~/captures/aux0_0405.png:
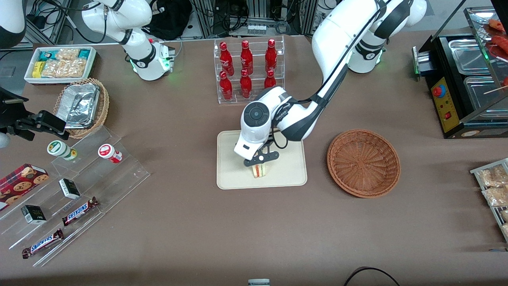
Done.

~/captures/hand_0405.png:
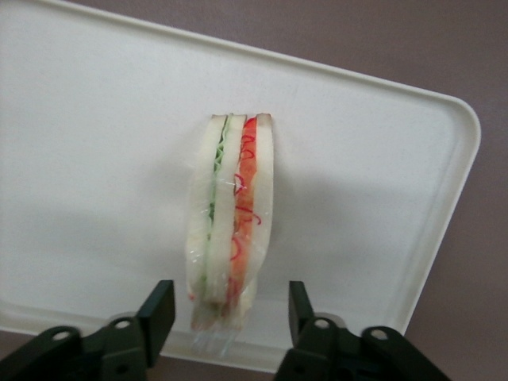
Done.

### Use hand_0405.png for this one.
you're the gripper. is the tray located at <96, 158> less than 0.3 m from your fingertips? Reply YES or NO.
YES

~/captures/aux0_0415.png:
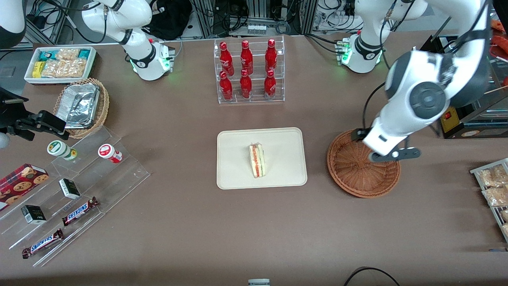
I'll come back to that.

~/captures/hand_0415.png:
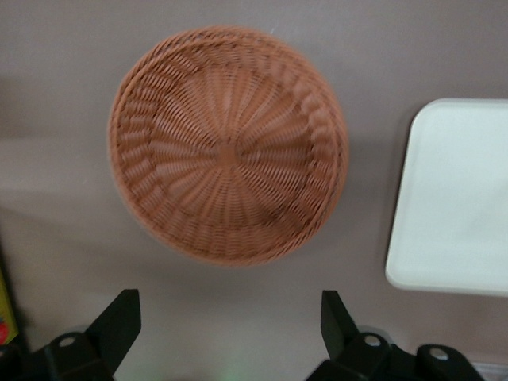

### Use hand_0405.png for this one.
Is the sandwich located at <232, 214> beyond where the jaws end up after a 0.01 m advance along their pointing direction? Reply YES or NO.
YES

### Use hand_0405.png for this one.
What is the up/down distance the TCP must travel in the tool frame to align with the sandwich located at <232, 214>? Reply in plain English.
Relative to where the jaws point in the wrist view, the sandwich located at <232, 214> is 0.038 m up.

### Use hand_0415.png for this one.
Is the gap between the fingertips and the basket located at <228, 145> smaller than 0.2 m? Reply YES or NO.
NO

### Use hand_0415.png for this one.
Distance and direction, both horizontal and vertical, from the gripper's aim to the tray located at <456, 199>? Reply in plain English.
The end effector points straight at the tray located at <456, 199> after shifting 0.284 m to the right and 0.004 m up.

